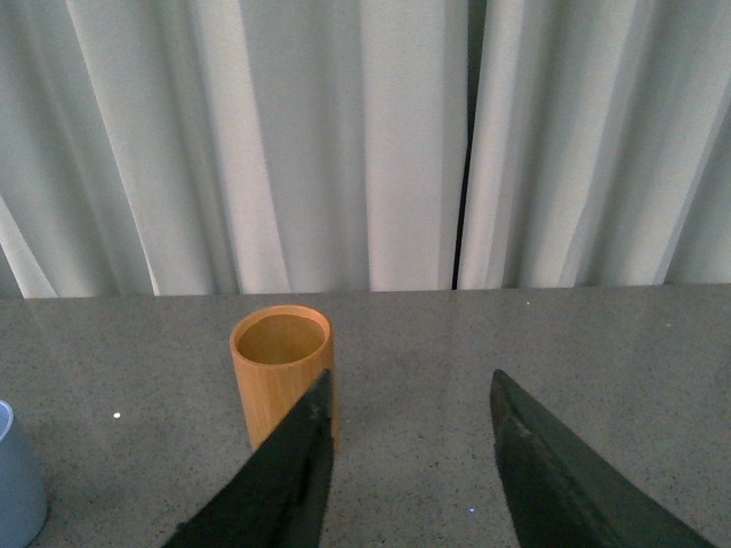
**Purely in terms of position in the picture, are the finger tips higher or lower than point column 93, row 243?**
lower

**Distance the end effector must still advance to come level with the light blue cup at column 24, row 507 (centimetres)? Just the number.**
12.9

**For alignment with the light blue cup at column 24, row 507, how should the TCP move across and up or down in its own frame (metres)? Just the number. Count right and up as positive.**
[-0.263, -0.245]

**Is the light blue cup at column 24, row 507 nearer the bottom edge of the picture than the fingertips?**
yes

